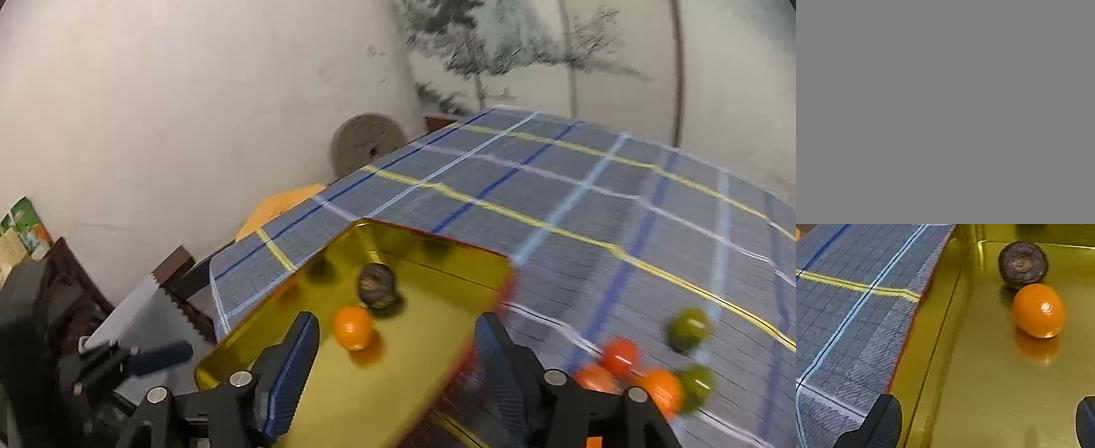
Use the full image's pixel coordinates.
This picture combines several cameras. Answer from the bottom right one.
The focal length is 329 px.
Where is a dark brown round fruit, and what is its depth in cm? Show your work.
Location: (1023, 262)
Opposite edges: (999, 273), (1045, 254)
Span in pixels = √((1045 − 999)² + (273 − 254)²) = 50 px
True span ≈ 4.0 cm
Depth = focal length × true span ÷ span in pixels = 329 × 4.0 ÷ 50 = 26.3 cm
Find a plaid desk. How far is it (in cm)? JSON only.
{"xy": [858, 295], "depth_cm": 28.0}
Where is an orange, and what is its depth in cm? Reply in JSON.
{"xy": [1039, 310], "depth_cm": 21.6}
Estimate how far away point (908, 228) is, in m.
0.346
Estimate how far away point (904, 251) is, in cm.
31.7
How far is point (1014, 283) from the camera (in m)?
0.255
